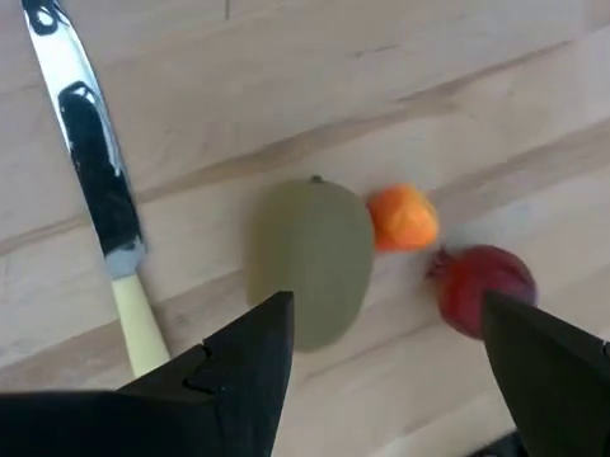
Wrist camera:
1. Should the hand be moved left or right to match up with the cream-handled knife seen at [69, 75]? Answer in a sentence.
For alignment with the cream-handled knife seen at [69, 75], the direction of travel is left.
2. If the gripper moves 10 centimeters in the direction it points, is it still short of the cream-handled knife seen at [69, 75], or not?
No.
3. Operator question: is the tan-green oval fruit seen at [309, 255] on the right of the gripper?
No.
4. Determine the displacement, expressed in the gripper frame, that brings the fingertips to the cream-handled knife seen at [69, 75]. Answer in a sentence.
Measured from the fingertips in the gripper's own frame, the cream-handled knife seen at [69, 75] lies 109 millimeters left, 59 millimeters up and 57 millimeters forward.
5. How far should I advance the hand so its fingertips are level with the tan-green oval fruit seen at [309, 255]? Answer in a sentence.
Counting only the direction the gripper points, the tan-green oval fruit seen at [309, 255] is ahead of the jaw tips by 39 millimeters.
